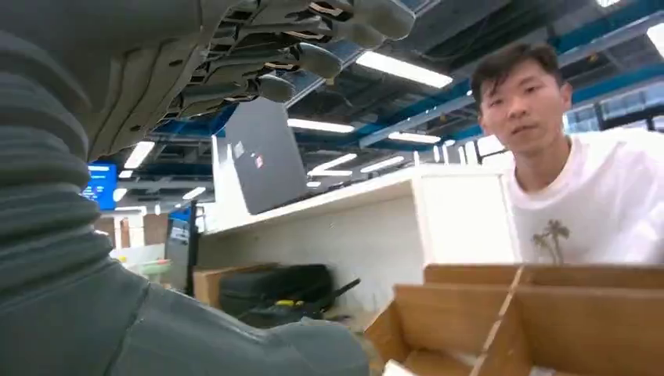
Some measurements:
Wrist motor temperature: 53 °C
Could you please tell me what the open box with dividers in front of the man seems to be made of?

Brown cardboard

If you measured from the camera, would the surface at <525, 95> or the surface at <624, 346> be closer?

surface at <624, 346>

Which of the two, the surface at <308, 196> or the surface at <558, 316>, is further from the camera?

surface at <308, 196>

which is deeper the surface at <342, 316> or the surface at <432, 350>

surface at <342, 316>

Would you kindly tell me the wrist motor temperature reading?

53 °C

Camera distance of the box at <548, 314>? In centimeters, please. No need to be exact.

19

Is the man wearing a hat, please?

No, he isn't.

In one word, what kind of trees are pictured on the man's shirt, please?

Palm

